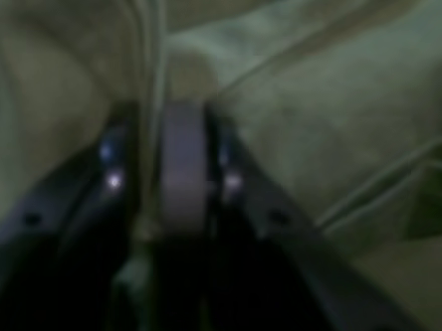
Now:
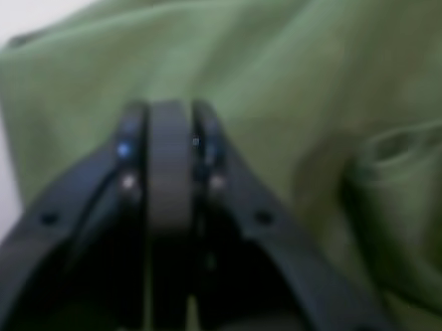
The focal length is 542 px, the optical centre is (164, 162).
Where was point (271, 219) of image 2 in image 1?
on the gripper
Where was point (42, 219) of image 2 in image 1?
on the gripper
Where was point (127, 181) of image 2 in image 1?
on the gripper
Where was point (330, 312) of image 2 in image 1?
on the gripper
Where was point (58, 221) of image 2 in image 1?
on the gripper
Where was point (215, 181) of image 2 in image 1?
on the gripper
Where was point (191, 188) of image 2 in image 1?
on the gripper
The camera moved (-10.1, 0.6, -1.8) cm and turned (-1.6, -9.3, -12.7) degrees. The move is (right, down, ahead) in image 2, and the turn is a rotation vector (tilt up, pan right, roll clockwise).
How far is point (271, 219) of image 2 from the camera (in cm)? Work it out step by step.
Match in image 1: it moves with the camera, so can't triangulate
Depth by eye ≈ 8.6 cm
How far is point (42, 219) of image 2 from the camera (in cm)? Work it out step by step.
Match in image 1: it moves with the camera, so can't triangulate
Depth by eye ≈ 8.7 cm
